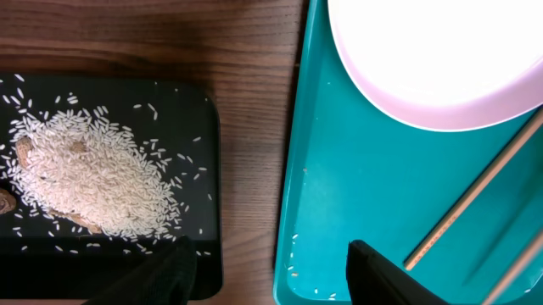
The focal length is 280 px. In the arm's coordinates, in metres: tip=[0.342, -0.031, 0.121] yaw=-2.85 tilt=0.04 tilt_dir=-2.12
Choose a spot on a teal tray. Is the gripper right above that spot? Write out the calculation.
Teal tray: pixel (382, 173)
Where the gripper would land: (266, 128)
Error right in the picture ≈ 0.096 m
Error up in the picture ≈ -0.039 m
Picture right, in the arm's axes = (cos(yaw), sin(yaw)) = (cos(-2.85), sin(-2.85)) = (-0.958, -0.287)
Picture up, in the arm's axes = (-sin(yaw), cos(yaw)) = (0.287, -0.958)
Move = error right · picture right + error up · picture up = 0.096 · (-0.958, -0.287) + (-0.039) · (0.287, -0.958) = (-0.103, 0.010) m
Goal = tip + move = (0.342, -0.031) + (-0.103, 0.010) = (0.239, -0.021) m
Distance to move = √((-0.103)² + 0.010²) = 0.103 m
Lined up (within 0.02 m)? 0.103 ≥ 0.02, so no
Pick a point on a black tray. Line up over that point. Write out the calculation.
Black tray: pixel (46, 274)
Where the gripper would land: (266, 128)
Error right in the picture ≈ -0.196 m
Error up in the picture ≈ -0.129 m
Picture right, in the arm's axes = (cos(yaw), sin(yaw)) = (cos(-2.85), sin(-2.85)) = (-0.958, -0.287)
Picture up, in the arm's axes = (-sin(yaw), cos(yaw)) = (0.287, -0.958)
Move = error right · picture right + error up · picture up = -0.196 · (-0.958, -0.287) + (-0.129) · (0.287, -0.958) = (0.151, 0.180) m
Goal = tip + move = (0.342, -0.031) + (0.151, 0.180) = (0.493, 0.149) m
Distance to move = √(0.151² + 0.180²) = 0.235 m
Lined up before moving (within 0.02 m)? 0.235 ≥ 0.02, so no
